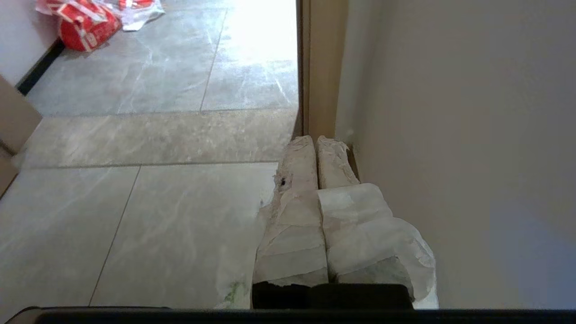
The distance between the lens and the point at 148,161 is 95.6 cm.
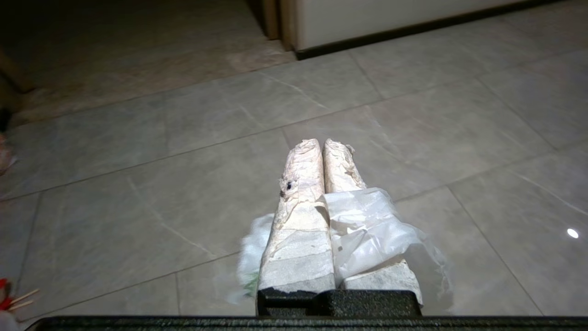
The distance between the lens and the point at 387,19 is 127.9 cm.
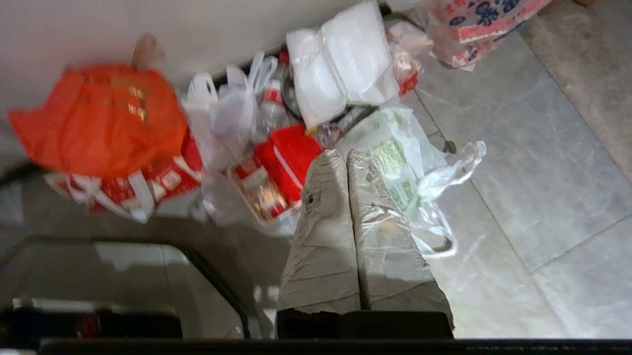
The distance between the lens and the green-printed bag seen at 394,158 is 64.4 cm.
